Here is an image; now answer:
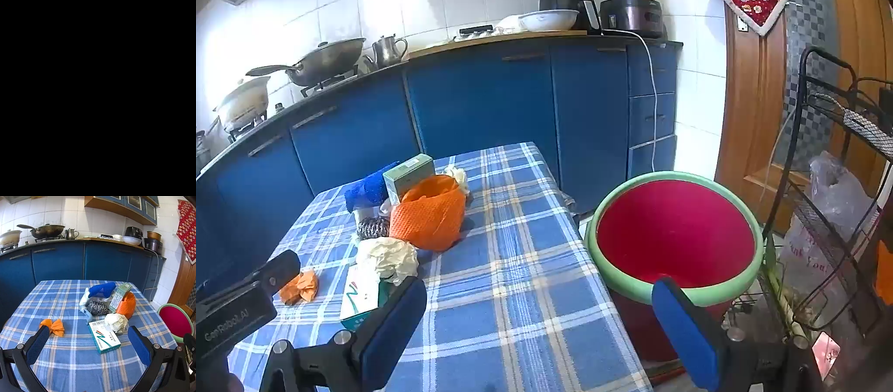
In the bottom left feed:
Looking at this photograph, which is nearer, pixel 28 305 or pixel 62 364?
pixel 62 364

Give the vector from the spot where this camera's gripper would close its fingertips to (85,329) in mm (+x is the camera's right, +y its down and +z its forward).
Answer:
(-21, 54, 106)

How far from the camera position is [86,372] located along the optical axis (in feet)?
0.443

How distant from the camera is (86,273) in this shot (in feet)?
2.349

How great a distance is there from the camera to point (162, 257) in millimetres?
1025

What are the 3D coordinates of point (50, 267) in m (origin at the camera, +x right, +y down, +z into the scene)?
(-0.323, -0.189, 0.573)

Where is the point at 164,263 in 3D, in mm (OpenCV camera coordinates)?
(1043, -479, 1112)

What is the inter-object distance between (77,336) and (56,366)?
96 millimetres

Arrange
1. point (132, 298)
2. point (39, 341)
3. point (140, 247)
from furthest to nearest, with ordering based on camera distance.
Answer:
point (140, 247) > point (132, 298) > point (39, 341)

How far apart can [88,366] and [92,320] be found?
140 mm

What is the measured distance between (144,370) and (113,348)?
9.7 cm

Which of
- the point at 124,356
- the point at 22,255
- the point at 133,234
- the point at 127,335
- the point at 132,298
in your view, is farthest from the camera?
the point at 133,234

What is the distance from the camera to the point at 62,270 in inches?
24.42

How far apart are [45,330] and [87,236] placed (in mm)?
1100

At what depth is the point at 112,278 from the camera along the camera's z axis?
0.850 metres

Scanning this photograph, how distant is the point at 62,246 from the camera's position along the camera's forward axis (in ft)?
1.765

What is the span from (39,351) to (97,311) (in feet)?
0.706

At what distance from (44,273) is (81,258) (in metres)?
0.284

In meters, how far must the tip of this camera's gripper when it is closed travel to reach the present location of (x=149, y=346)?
0.087

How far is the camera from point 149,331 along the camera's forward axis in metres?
0.235

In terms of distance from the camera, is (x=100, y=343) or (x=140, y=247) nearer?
(x=100, y=343)

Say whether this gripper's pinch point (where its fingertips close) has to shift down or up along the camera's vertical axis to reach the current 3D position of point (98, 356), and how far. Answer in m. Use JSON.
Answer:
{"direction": "down", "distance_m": 0.093}

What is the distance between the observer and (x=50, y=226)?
21.00 inches

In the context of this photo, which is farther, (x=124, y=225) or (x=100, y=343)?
(x=124, y=225)

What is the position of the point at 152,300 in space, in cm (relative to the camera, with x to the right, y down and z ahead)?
(95.9, 9.3, 143.0)

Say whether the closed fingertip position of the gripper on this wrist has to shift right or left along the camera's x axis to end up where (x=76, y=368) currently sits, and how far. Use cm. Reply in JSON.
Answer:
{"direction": "left", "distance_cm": 2.8}

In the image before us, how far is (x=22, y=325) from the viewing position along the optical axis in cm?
20.7
